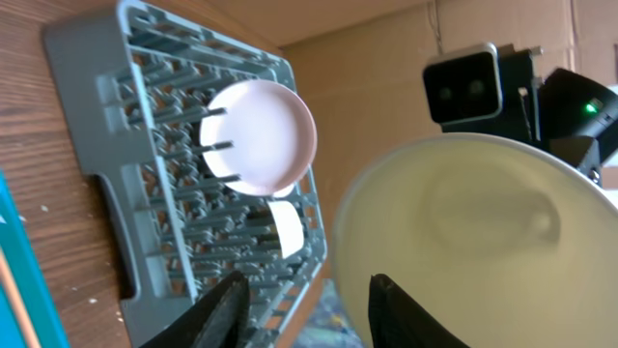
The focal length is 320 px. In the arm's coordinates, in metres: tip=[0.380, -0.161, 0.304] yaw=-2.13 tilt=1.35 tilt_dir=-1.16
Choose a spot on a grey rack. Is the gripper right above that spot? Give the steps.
Grey rack: pixel (133, 101)
Going straight down, the gripper lands: left of the picture
Error right in the picture ≈ 0.075 m
Error up in the picture ≈ 0.198 m
Picture right, in the arm's axes = (cos(yaw), sin(yaw)) = (cos(-2.13), sin(-2.13)) = (-0.531, -0.848)
Picture up, in the arm's axes = (-sin(yaw), cos(yaw)) = (0.848, -0.531)
Move = error right · picture right + error up · picture up = 0.075 · (-0.531, -0.848) + 0.198 · (0.848, -0.531) = (0.128, -0.169) m
Goal = tip + move = (0.380, -0.161) + (0.128, -0.169) = (0.508, -0.330) m
Distance to move = √(0.128² + (-0.169)²) = 0.212 m
Lined up (within 0.02 m)? 0.212 ≥ 0.02, so no
